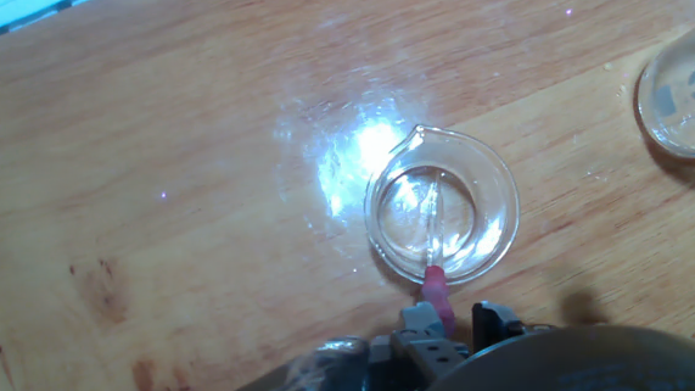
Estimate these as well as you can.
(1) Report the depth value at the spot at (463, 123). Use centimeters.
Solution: 34.5
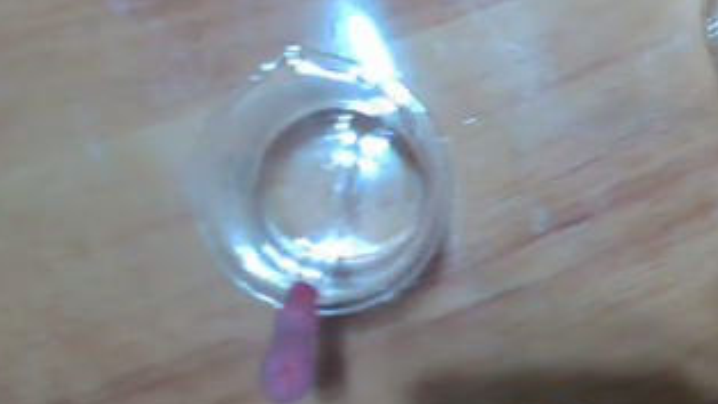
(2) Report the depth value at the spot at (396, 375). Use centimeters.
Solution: 37.3
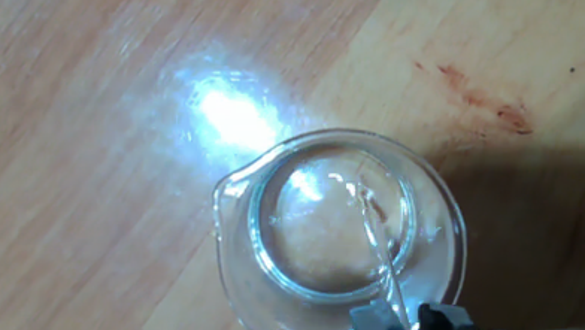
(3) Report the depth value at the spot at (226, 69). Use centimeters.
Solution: 31.8
